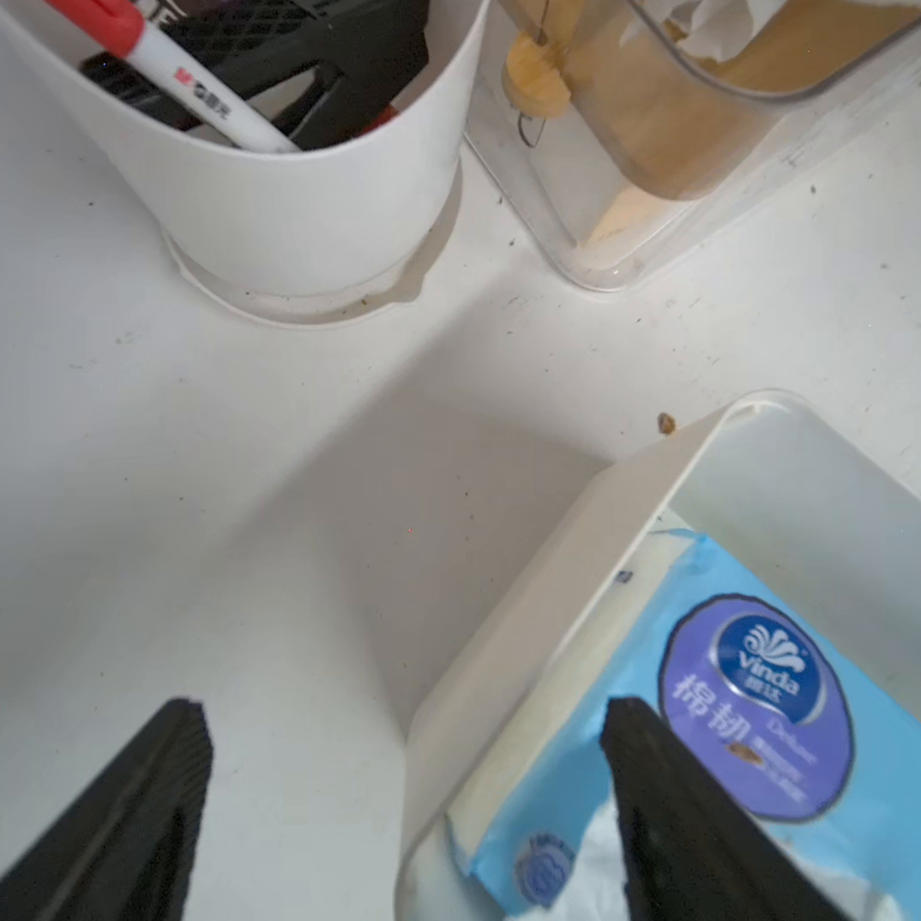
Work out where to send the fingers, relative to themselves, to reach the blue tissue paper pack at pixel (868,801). 10.5 cm right / 4.9 cm down / 1.6 cm forward
